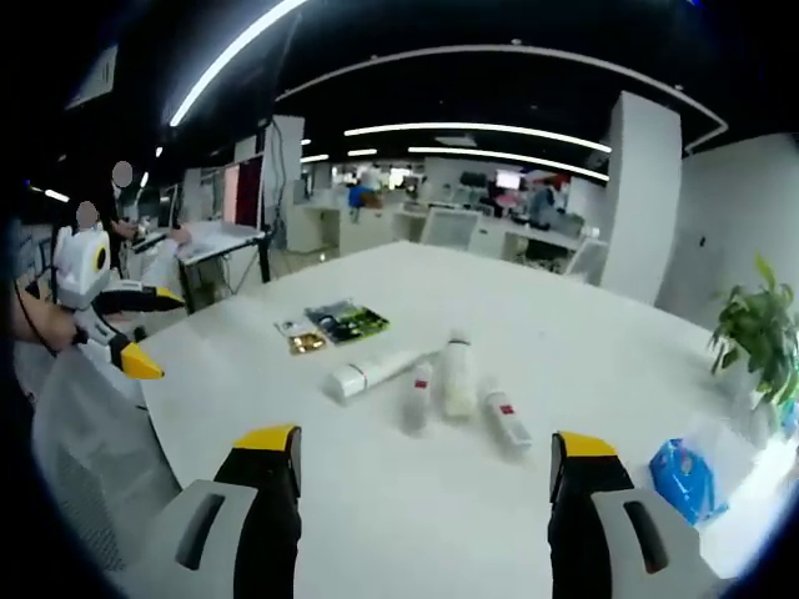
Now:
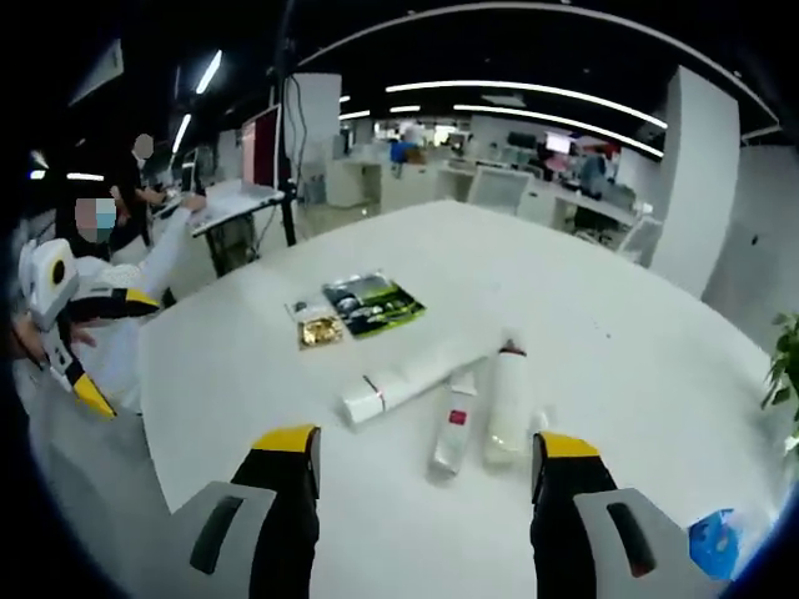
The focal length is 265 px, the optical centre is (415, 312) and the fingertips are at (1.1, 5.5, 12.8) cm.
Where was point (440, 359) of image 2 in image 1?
[406, 352]
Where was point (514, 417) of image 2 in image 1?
[466, 384]
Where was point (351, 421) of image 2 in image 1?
[342, 396]
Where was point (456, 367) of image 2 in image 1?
[418, 357]
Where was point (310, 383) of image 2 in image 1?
[302, 377]
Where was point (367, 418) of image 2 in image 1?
[353, 394]
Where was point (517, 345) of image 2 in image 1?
[462, 339]
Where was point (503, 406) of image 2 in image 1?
[456, 376]
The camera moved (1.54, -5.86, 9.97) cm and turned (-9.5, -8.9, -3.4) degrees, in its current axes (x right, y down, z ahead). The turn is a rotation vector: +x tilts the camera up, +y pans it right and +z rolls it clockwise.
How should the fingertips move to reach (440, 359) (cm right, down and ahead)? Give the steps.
Same point in image 1: (406, 352)
Lens distortion: small
With the camera's turn undone = (406, 352) rotated by (9.5, 8.9, 3.4) degrees = (446, 308)
Parallax in y = 308 − 359 = -51 px
Pixels from centre = 308 − 312 = -4 px
Depth = (focal length × move down − pixels from centre × move ahead) / parallax = (265 × (-5.86) − (-4) × 9.97) / (-51) = (-1552.9 − (-39.88)) / (-51) = -1513.02 / (-51) = 29.7 cm
Right of the camera ≈ 2.8 cm
Down from the camera ≈ 5.4 cm
From the fingertips = (right, down, depth) − fingertips = (2.8, 5.4, 29.7) − (1.1, 5.5, 12.8) = (1.7, -0.1, 16.9) cm
Would closing now pinch that exact spot? no
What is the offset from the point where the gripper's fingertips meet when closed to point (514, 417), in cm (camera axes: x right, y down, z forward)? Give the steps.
Same point in image 1: (466, 384)
Lens distortion: too large to triangulate
Estimated depth ≈ 21.9 cm
Right of the camera ≈ 9.2 cm
Down from the camera ≈ 9.8 cm
From the fingertips = (right, down, depth) − fingertips = (9.2, 9.8, 21.9) − (1.1, 5.5, 12.8) = (8.1, 4.3, 9.1) cm
Would closing now pinch that exact spot? no
